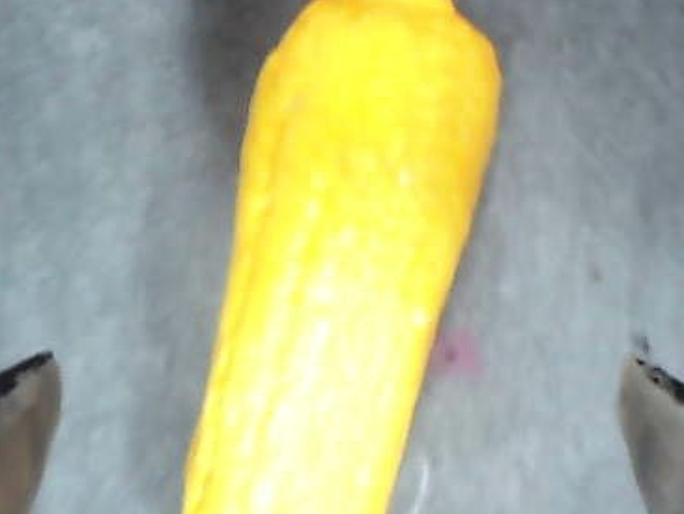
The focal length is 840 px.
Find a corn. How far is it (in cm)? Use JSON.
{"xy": [359, 236], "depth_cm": 13.4}
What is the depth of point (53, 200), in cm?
18.2
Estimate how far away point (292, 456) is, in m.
0.14
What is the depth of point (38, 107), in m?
0.18
